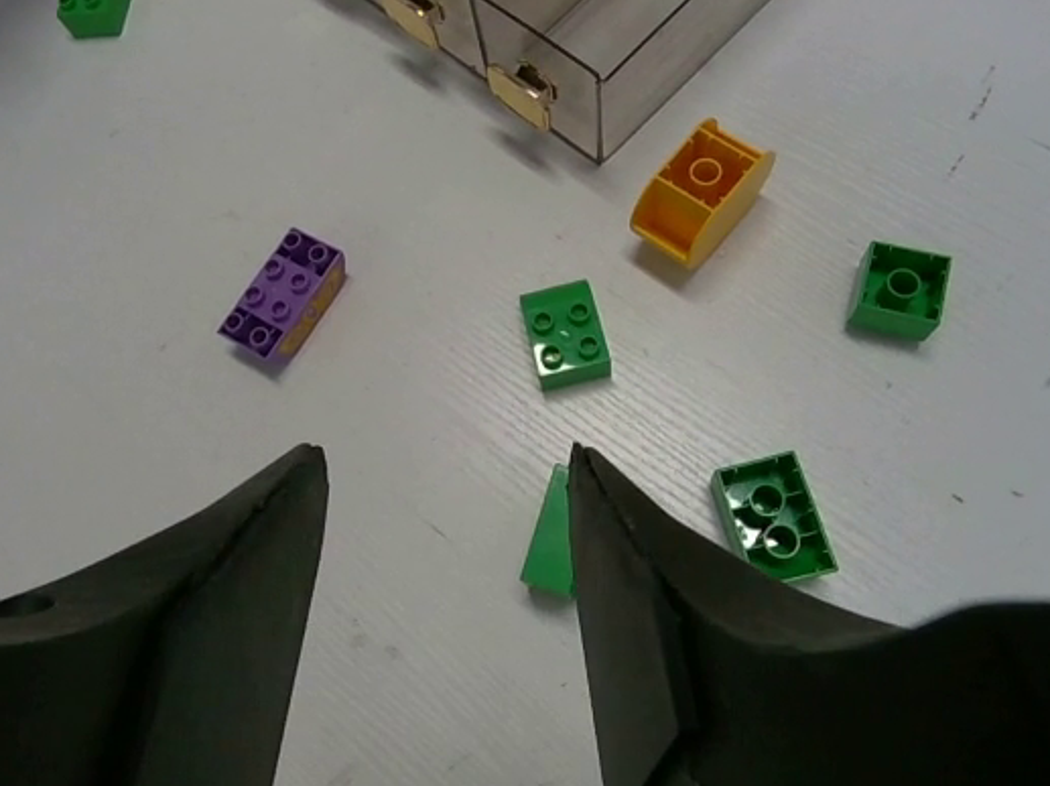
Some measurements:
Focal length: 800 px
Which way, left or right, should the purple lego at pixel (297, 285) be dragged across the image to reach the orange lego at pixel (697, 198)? Right
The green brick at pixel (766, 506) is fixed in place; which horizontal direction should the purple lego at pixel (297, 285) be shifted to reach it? Right
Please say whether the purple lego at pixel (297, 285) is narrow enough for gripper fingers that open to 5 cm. Yes
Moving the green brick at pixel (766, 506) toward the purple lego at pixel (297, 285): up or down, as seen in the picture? Up
